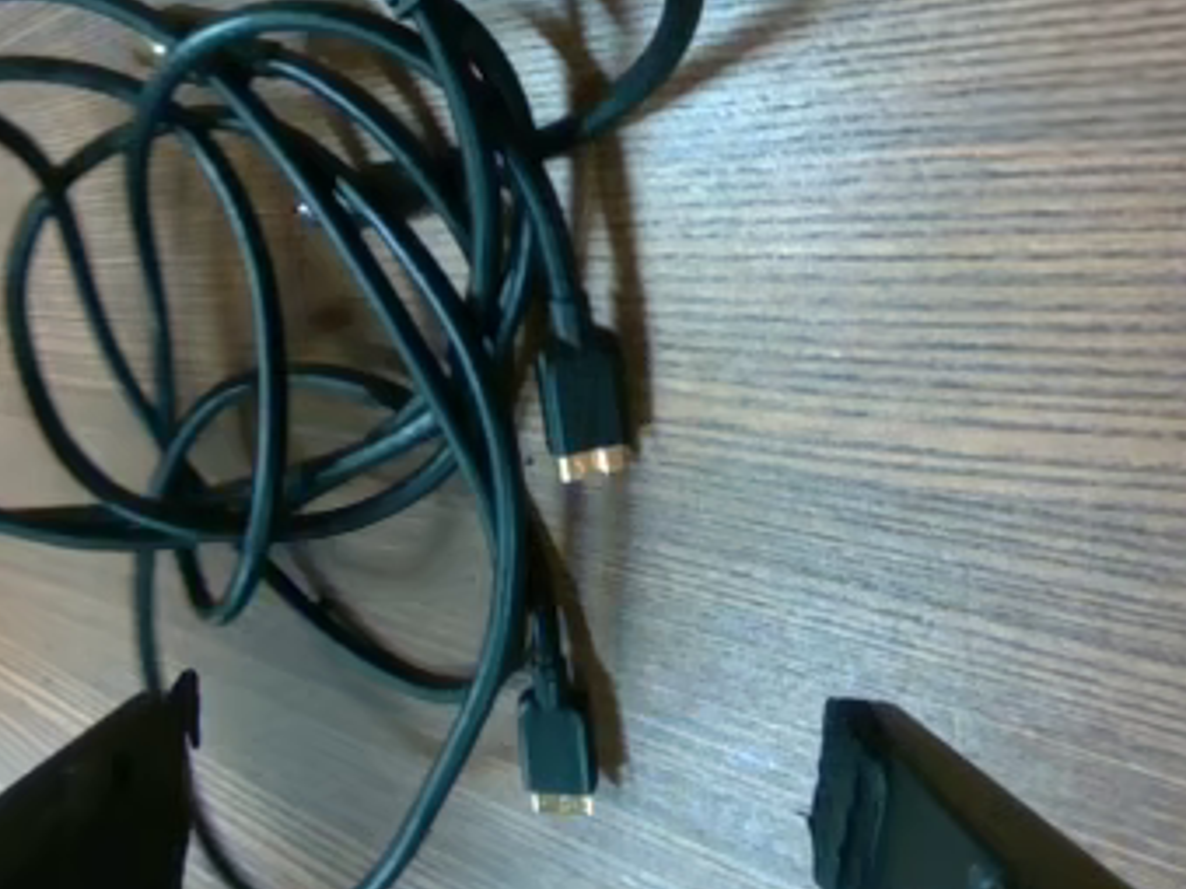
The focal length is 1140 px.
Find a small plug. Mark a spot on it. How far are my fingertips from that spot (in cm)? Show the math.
Where the fingertips would meet: at (518, 753), depth ~ 9.5 cm
Small plug: at (582, 369), depth ~ 20.0 cm
Forward = object depth - fingertip depth = 20.0 - 9.5 = 10.5 cm
Right of the fingertips ~ 1.1 cm
Down from the fingertips ~ -2.9 cm
Straight-line distance = sqrt(forward**2 + right**2 + down**2) = sqrt(10.5**2 + 1.1**2 + (-2.9)**2) = 10.9 cm
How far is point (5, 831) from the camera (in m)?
0.068
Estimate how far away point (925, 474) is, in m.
0.171
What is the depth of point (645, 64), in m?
0.177
